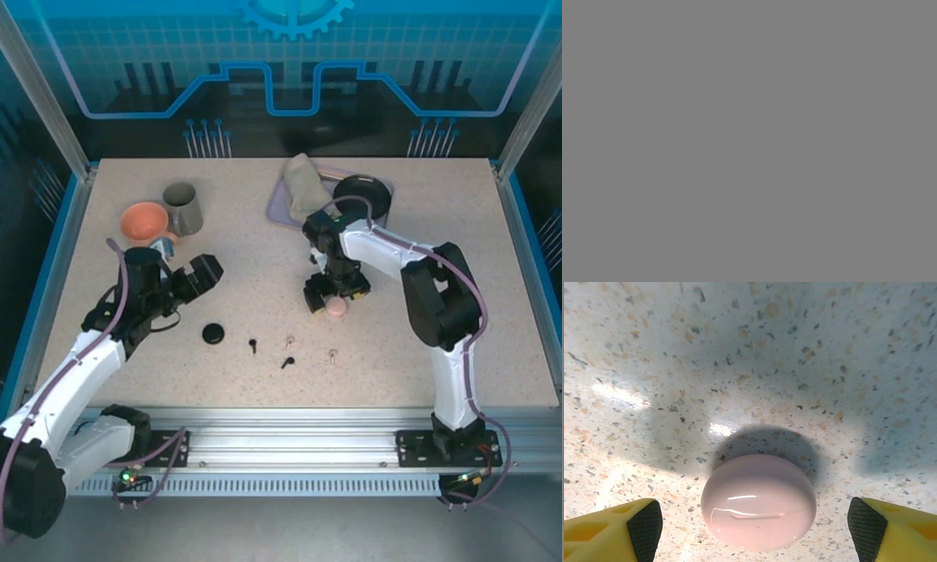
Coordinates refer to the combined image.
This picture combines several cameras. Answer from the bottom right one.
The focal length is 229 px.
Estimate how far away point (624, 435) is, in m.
0.097
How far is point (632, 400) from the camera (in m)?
0.089
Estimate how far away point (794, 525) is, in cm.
9.2
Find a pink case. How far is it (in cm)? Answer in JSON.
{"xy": [759, 501], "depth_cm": 8.7}
